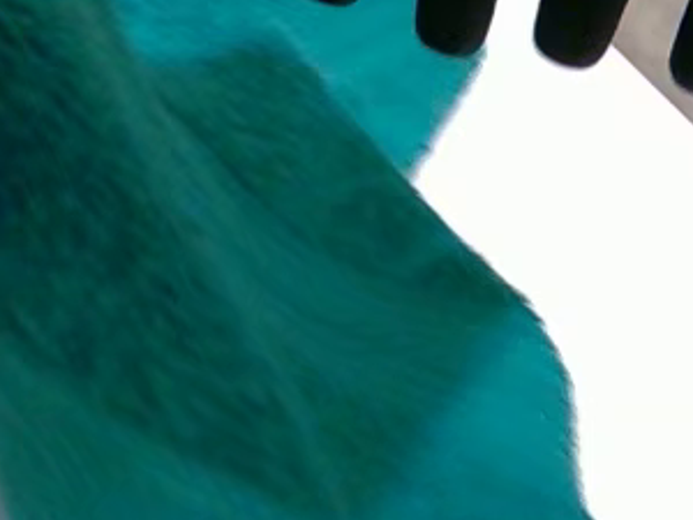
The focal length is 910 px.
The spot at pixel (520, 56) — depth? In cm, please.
47.5 centimeters.
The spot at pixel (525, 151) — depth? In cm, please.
38.4 centimeters.
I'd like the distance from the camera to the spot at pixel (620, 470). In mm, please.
259 millimeters.
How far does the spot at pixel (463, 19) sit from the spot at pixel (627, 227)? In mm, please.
258 millimeters.
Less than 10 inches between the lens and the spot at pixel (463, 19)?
Yes.
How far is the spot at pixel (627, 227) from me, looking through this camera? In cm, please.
39.4 centimeters.
